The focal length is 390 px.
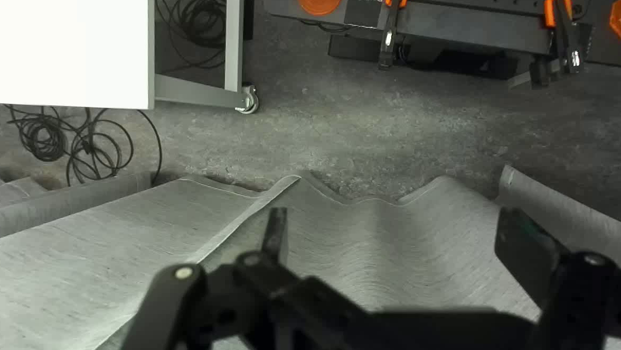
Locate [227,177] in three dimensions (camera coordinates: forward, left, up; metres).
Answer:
(1.645, 0.349, -0.012)

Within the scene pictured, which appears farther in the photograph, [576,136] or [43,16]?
[576,136]

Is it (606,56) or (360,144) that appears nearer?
(606,56)

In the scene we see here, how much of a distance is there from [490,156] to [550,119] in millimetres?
237

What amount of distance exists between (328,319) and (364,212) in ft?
3.418

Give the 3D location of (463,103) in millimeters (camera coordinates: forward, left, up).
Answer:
(1416, -562, 262)

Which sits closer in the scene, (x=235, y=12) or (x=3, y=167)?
(x=235, y=12)

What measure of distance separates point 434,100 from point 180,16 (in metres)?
1.079

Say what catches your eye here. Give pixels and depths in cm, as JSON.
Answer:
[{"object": "dark floor", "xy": [377, 134], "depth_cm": 149.1}, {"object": "curtain", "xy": [377, 249], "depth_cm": 75.7}]

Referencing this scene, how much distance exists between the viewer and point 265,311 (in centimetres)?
10.3

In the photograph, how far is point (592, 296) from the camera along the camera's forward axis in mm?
91

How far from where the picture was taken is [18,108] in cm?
183.7

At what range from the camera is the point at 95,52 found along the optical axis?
2.431 feet

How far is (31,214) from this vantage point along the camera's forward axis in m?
1.036

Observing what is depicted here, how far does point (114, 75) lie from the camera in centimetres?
74.1

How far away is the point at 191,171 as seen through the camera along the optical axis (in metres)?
1.680

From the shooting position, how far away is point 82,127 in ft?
5.853

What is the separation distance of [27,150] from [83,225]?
129.2 centimetres
